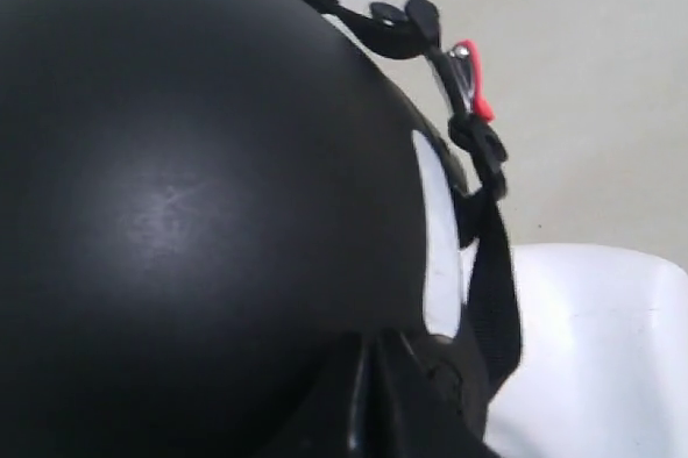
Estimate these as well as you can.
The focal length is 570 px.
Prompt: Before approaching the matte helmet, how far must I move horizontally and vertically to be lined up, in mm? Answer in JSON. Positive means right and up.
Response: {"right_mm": -24, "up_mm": 34}

